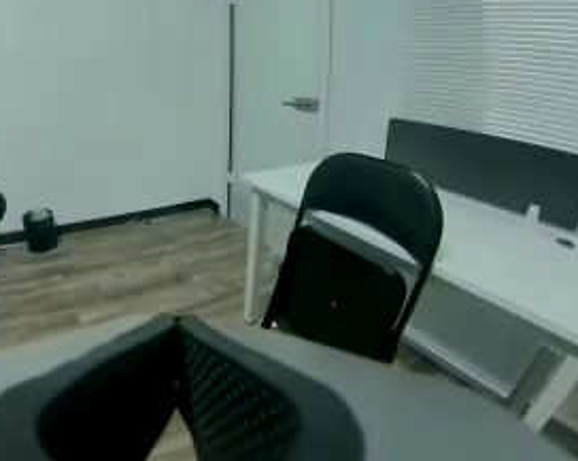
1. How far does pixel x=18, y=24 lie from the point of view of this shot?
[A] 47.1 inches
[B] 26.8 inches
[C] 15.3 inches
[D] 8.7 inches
[A] 47.1 inches
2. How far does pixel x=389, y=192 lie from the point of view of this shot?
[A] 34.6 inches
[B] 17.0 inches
[A] 34.6 inches
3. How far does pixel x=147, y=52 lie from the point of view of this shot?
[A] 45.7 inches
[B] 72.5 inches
[B] 72.5 inches
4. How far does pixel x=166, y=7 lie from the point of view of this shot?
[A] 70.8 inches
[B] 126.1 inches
[A] 70.8 inches
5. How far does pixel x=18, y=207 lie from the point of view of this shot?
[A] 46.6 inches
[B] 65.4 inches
[B] 65.4 inches
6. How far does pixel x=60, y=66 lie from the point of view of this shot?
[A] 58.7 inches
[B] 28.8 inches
[A] 58.7 inches
